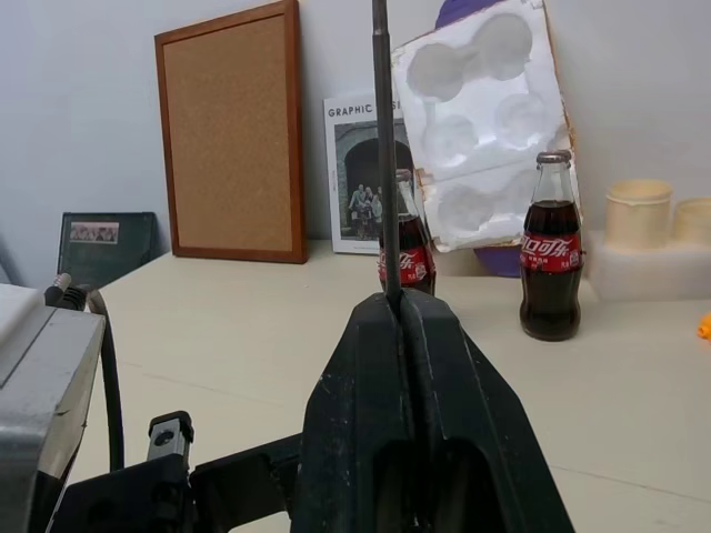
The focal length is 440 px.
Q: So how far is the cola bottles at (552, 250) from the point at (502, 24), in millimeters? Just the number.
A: 302
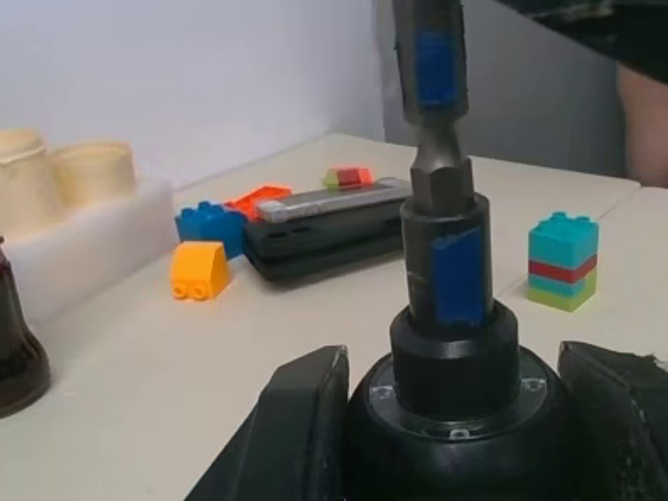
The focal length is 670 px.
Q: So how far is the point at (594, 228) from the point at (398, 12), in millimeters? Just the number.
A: 355
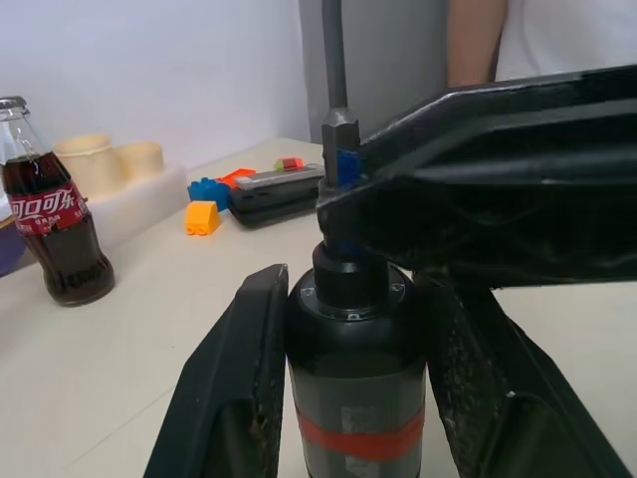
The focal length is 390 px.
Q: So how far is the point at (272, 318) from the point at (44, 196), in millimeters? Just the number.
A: 337
